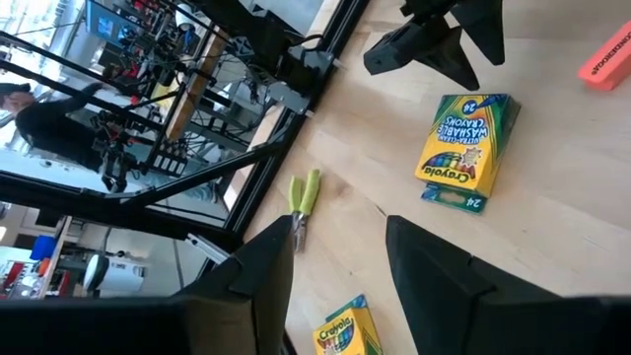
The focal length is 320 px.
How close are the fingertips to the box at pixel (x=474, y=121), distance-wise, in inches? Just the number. 10.6
